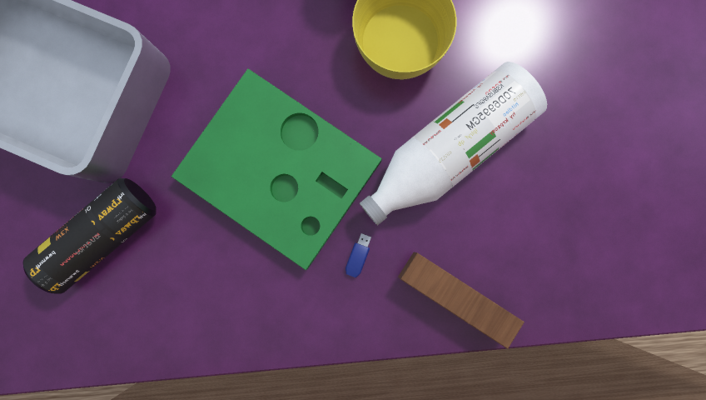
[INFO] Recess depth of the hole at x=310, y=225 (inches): 0.6
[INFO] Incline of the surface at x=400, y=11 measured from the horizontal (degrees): 0
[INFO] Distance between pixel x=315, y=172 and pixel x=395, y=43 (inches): 6.8
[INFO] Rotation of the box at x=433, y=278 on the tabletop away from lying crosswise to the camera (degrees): 33
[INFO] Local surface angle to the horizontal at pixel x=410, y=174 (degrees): 27
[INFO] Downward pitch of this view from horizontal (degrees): 86
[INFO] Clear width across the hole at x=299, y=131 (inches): 1.6
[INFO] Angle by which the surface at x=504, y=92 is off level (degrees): 13
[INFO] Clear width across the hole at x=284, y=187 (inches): 1.2
